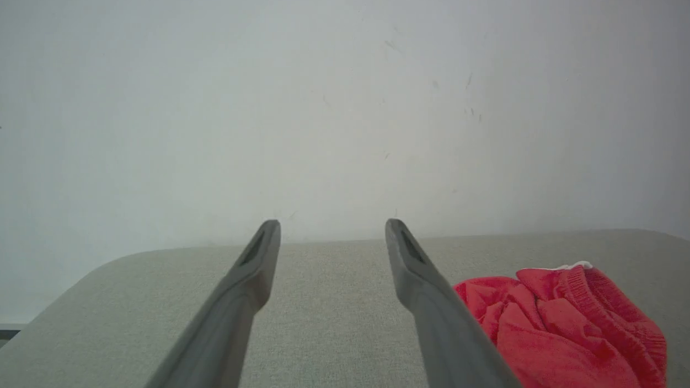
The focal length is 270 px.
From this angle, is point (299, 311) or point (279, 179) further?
point (279, 179)

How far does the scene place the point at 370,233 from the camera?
0.624 m

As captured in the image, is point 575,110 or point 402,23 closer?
point 402,23

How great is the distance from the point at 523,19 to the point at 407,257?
23.29 inches

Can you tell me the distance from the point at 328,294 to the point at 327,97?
0.353 m

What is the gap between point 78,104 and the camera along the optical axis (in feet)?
1.613

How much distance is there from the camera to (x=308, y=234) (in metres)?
0.619

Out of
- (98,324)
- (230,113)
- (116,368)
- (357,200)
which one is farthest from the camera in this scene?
(357,200)

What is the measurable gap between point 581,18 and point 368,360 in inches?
26.33

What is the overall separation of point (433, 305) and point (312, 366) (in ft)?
0.731

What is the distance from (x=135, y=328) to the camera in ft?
0.955

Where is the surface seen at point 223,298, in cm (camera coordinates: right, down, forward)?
(-3.1, 2.7, 6.7)

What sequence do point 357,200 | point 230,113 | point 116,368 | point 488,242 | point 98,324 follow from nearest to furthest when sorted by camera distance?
point 116,368 → point 98,324 → point 488,242 → point 230,113 → point 357,200

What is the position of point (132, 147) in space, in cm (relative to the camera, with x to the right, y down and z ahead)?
(-42.2, -9.2, 52.8)

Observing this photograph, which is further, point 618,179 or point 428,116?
point 618,179

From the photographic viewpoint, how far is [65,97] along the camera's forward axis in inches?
19.11

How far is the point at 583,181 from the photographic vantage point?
1.961 ft

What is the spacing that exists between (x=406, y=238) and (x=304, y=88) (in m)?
0.469

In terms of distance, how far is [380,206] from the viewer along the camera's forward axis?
1.971ft

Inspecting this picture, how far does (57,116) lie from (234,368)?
711mm

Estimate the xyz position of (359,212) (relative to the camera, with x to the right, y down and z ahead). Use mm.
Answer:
(32, 42, 603)

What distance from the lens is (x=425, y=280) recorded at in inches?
2.96

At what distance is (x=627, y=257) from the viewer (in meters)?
0.401
